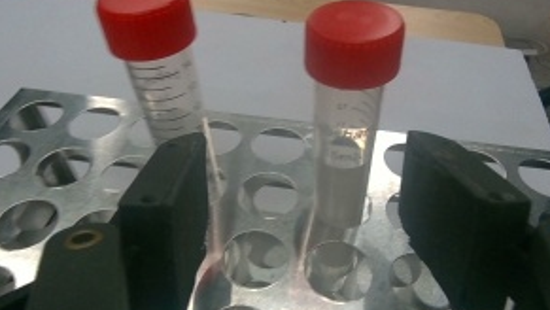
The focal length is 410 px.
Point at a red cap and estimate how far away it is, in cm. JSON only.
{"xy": [354, 27], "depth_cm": 8.4}
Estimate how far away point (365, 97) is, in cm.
9.0
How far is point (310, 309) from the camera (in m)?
0.105
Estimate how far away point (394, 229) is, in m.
0.123
